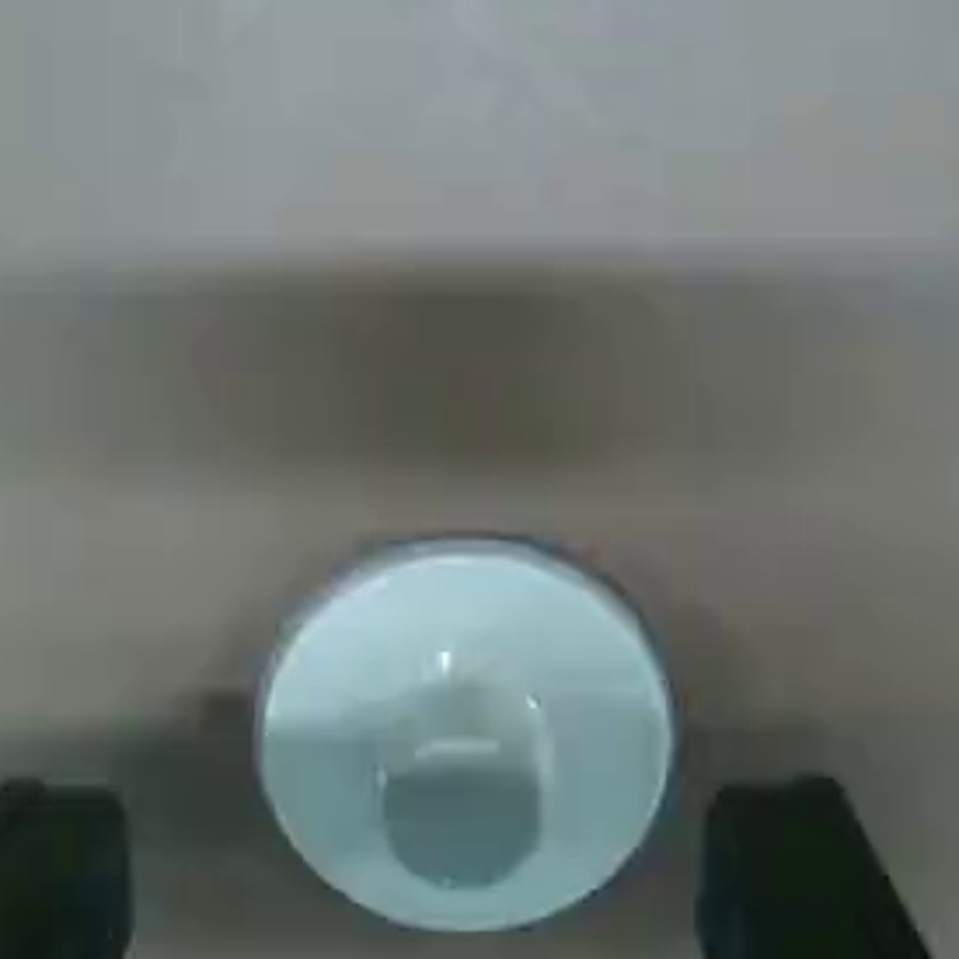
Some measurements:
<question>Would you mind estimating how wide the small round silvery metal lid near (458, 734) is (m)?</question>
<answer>approximately 0.060m</answer>
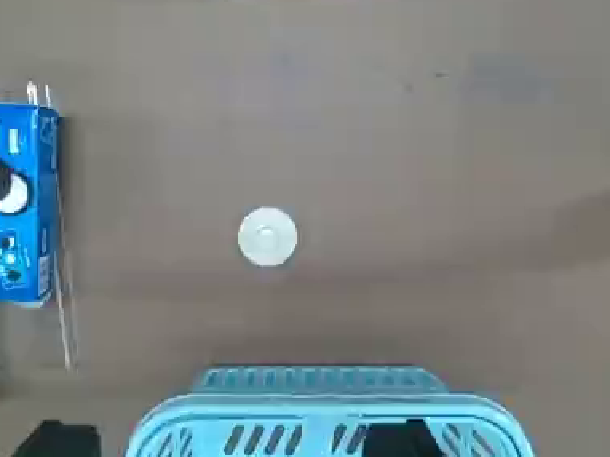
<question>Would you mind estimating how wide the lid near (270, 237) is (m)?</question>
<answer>approximately 0.062m</answer>
